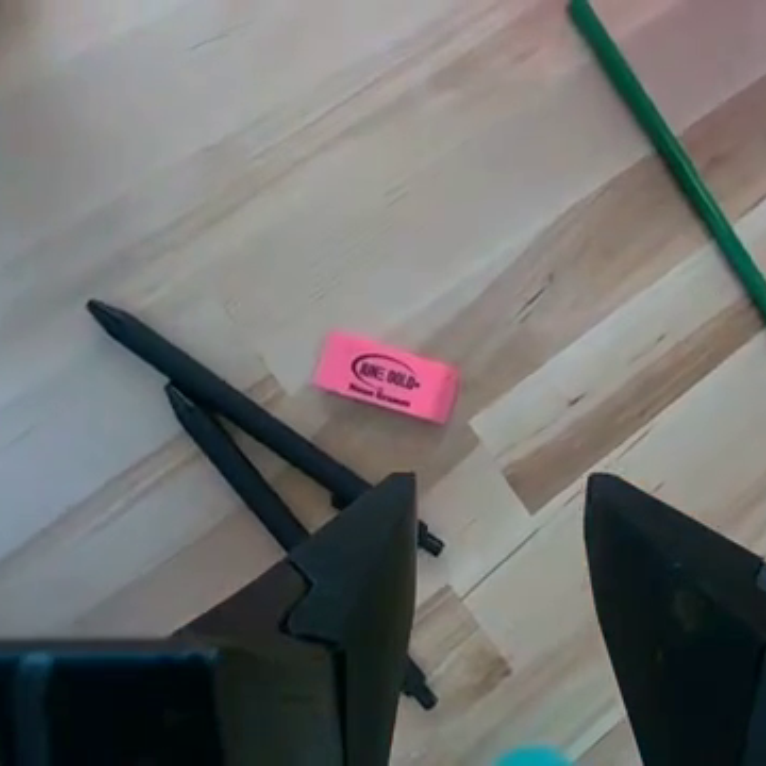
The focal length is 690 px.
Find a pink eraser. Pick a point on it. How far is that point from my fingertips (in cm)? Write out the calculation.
Where the fingertips would meet: at (513, 510), depth ~ 11.0 cm
Pink eraser: at (375, 373), depth ~ 24.8 cm
Forward = object depth - fingertip depth = 24.8 - 11.0 = 13.8 cm
Right of the fingertips ~ -3.7 cm
Down from the fingertips ~ -2.5 cm
Straight-line distance = sqrt(forward**2 + right**2 + down**2) = sqrt(13.8**2 + (-3.7)**2 + (-2.5)**2) = 14.5 cm
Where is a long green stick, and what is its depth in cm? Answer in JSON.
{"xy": [739, 262], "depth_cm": 28.7}
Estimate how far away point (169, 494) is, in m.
0.23
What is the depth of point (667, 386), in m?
0.28
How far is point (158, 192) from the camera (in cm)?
23.6
